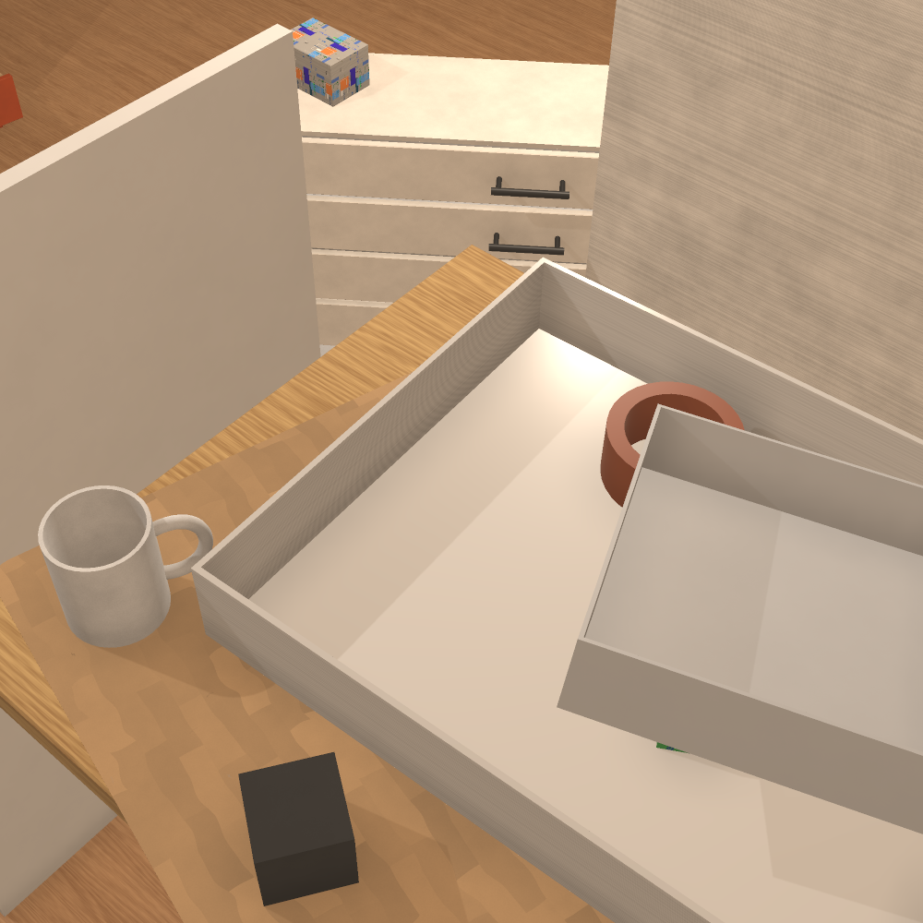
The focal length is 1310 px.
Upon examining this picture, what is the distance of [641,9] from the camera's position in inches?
46.71

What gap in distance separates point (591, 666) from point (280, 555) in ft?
0.945

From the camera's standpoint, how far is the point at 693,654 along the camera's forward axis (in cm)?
79.6

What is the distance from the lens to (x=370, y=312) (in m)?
2.044

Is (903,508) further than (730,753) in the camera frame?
Yes

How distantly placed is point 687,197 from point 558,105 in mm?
648

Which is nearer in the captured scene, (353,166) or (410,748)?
(410,748)

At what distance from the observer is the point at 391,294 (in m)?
2.014

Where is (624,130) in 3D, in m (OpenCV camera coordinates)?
(0.160, -0.325, 1.283)

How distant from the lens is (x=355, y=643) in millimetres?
894

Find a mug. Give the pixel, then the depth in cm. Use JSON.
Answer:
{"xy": [123, 585], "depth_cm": 85.0}

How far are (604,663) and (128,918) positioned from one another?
1079mm

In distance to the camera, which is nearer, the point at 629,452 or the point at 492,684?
the point at 492,684

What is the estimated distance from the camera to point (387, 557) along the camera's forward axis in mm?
944

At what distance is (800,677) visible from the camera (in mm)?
795

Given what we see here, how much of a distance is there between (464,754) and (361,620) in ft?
0.575

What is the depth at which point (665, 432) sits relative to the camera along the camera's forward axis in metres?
0.912

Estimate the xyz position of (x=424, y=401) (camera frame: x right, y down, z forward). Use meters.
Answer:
(-0.029, -0.046, 0.997)
